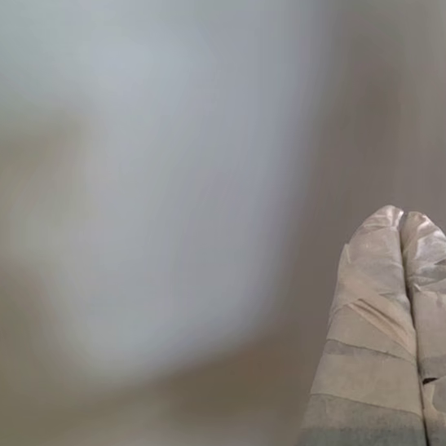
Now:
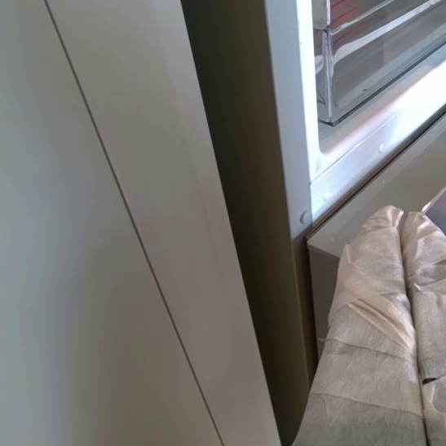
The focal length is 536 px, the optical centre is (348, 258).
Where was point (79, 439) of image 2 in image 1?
[324, 252]
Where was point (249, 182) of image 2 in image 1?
out of view
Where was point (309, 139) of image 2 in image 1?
out of view
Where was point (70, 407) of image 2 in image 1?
[330, 222]
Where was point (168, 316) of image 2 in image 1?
[408, 184]
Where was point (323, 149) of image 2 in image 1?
out of view
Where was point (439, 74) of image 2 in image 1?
out of view
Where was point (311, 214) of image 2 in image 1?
out of view
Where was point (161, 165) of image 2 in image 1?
out of view
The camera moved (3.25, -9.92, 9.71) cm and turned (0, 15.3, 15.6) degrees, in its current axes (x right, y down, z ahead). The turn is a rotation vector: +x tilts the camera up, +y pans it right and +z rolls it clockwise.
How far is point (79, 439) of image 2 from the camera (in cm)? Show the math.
Match in image 1: (324, 252)
Lens distortion: small
Without the rotation = (324, 252) rotated by (0, -15.3, -15.6) degrees = (176, 279)
Shift in y = 279 - 439 = -160 px
Pixels from centre = 279 - 258 = 21 px
Depth = (focal length × move down - pixels from centre × move ahead) / shift = (536 × (-9.92) - 21 × 9.71) / (-160) = (-5317.12 - 203.91) / (-160) = -5521.03 / (-160) = 34.5 cm
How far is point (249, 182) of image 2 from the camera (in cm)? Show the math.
Match in image 1: out of view, so can't triangulate
Depth by eye ≈ 38.7 cm
